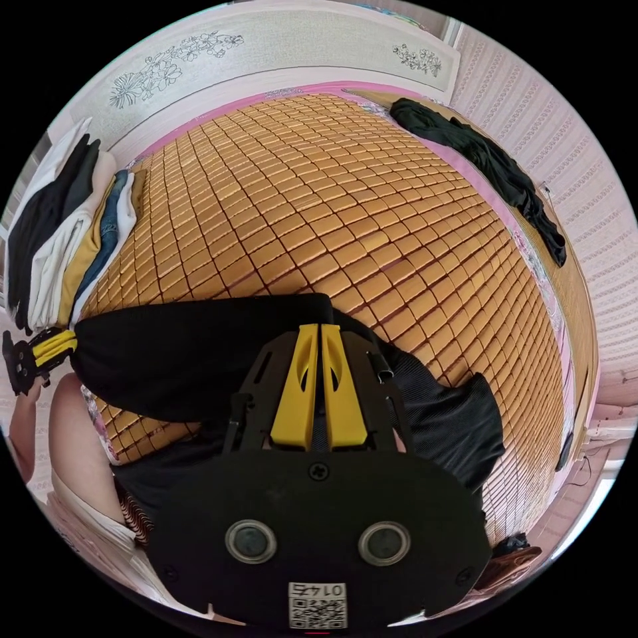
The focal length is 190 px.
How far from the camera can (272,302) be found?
0.166 metres

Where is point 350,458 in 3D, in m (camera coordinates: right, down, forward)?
(0.010, 0.039, 0.046)

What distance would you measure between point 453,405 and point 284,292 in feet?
0.670

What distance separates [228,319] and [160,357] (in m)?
0.088

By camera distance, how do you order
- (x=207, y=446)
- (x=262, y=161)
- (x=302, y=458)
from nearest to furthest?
(x=302, y=458) → (x=207, y=446) → (x=262, y=161)

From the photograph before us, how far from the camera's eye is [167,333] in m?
0.154

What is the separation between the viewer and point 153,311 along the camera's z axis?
0.158m

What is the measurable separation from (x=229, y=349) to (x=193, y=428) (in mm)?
92

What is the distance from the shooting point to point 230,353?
0.157 meters

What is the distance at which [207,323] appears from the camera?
16.0cm

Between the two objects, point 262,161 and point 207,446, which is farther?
point 262,161

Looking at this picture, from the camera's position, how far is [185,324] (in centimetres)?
15.8

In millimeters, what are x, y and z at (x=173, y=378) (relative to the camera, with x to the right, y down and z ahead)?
(-141, 53, 146)

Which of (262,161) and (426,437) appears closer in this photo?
(426,437)

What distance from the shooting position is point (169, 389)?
0.474 feet

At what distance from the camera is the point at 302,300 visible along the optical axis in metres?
0.166

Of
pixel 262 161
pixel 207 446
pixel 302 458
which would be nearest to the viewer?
pixel 302 458

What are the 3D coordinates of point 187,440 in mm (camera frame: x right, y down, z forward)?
(-130, 116, 138)

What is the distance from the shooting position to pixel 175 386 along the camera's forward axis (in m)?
0.145

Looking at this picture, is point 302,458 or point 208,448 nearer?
point 302,458

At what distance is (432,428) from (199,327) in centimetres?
24.6

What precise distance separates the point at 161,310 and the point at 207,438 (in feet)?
0.462

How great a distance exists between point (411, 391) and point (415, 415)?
2.5cm
